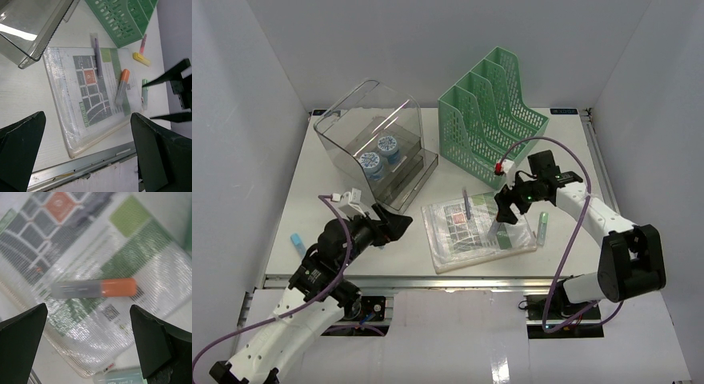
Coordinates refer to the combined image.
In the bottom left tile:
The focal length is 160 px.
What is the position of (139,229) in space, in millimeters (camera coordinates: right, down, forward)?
(57, -76, 205)

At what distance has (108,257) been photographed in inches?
8.55

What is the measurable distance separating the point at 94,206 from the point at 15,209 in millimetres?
121

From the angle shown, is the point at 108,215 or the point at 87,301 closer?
the point at 108,215

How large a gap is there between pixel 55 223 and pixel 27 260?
0.072 meters

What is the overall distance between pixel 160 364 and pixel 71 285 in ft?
0.559

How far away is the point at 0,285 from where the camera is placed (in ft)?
0.851

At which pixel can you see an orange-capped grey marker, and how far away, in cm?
(95,289), 22.0 cm

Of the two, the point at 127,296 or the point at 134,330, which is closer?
the point at 134,330

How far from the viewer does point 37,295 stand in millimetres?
245

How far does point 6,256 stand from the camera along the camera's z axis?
0.246 metres

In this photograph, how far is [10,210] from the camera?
0.235 metres

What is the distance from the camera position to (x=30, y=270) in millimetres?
242

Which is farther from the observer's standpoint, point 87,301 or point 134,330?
point 87,301

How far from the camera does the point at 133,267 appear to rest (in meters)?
0.213

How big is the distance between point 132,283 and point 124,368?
13.6 cm

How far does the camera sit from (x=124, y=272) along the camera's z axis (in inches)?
8.50

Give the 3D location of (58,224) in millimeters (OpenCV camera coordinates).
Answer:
(-54, -91, 224)
